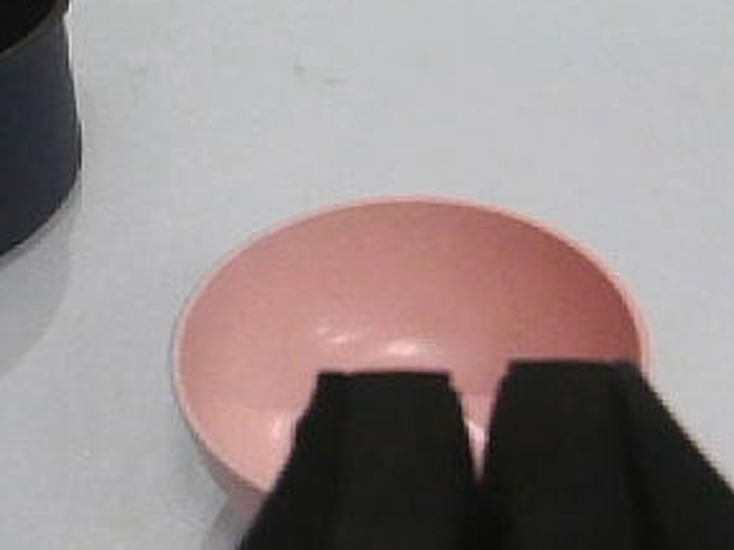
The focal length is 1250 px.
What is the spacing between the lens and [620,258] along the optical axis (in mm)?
483

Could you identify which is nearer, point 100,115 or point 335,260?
point 335,260

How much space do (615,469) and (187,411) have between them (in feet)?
0.782

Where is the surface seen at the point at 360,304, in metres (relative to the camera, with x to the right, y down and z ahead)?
(-0.002, 0.009, 0.417)

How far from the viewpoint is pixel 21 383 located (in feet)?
1.423

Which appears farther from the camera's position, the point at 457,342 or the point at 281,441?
the point at 457,342

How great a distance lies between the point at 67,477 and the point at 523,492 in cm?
31.9

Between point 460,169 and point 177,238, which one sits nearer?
point 177,238

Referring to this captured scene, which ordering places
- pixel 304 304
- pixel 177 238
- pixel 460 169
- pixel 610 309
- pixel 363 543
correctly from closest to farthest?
pixel 363 543
pixel 610 309
pixel 304 304
pixel 177 238
pixel 460 169

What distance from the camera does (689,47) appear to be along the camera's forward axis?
616 millimetres

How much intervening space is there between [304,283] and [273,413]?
0.043 meters

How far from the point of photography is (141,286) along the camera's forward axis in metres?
0.472

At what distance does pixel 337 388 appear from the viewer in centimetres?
11.9

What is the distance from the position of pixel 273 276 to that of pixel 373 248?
0.035 m

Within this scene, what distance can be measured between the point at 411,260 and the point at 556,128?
0.169 meters

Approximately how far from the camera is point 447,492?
103 millimetres

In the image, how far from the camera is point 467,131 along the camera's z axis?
555mm

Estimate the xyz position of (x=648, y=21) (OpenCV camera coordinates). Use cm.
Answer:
(14.7, -13.2, 63.9)

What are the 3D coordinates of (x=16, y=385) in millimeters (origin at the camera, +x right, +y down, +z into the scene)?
(-115, 35, 433)

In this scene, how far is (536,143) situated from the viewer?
548 millimetres

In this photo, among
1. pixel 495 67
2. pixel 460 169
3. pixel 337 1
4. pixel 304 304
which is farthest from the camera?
pixel 337 1

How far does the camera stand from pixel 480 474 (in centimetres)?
11.4

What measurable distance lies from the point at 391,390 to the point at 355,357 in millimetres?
297
